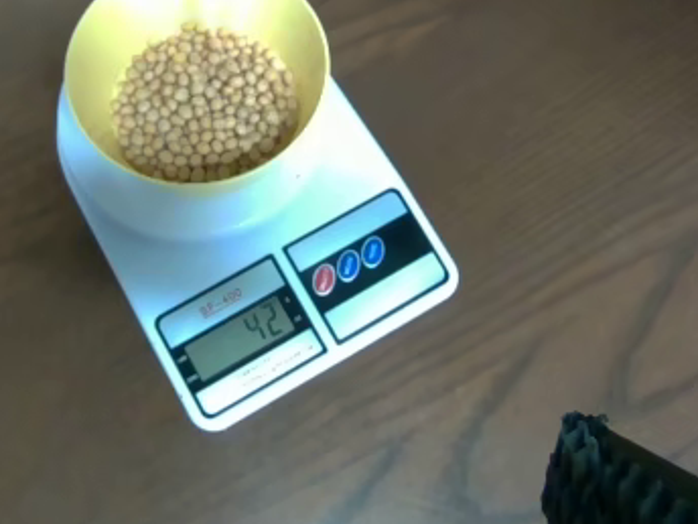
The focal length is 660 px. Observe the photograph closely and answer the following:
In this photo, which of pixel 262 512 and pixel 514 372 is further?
pixel 514 372

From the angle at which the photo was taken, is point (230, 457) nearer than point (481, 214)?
Yes

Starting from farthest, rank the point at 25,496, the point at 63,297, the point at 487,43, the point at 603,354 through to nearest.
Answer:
1. the point at 487,43
2. the point at 603,354
3. the point at 63,297
4. the point at 25,496

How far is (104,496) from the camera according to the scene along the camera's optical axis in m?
0.309

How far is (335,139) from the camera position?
0.350m

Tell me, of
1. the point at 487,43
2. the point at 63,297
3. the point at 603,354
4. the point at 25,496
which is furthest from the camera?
the point at 487,43

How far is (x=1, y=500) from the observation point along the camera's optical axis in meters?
0.302

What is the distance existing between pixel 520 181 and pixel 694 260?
0.098 metres

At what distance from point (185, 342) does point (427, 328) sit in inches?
4.87

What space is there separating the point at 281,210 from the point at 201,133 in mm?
55

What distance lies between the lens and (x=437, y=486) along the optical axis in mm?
330

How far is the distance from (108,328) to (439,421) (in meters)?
0.173

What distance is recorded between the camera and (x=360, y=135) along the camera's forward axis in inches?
13.92

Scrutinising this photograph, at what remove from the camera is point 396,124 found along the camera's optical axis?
381 millimetres

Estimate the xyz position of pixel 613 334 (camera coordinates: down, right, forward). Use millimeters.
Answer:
(36, 133, 362)

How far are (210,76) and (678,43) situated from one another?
0.926ft

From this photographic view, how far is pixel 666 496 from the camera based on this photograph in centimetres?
8.4

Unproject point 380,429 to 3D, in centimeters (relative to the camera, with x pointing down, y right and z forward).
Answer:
(8.2, 1.4, 33.4)

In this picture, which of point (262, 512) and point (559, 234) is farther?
point (559, 234)

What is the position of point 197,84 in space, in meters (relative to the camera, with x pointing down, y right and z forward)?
(-0.088, -0.075, 0.317)

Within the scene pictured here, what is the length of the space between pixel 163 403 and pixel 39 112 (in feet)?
0.600

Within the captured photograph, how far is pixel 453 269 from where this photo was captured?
34.8 centimetres

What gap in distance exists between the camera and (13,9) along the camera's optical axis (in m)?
0.375
